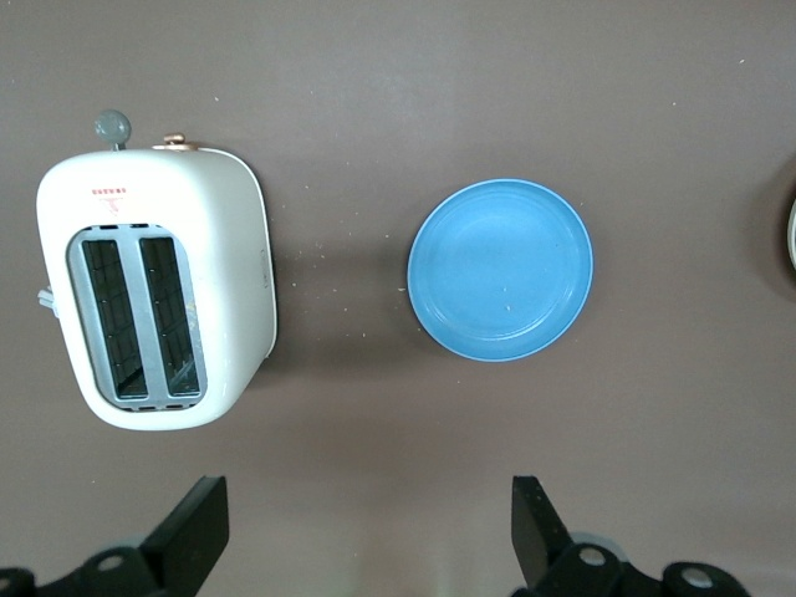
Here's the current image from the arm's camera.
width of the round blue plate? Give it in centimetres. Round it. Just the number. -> 20
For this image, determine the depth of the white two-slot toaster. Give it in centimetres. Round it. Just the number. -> 37
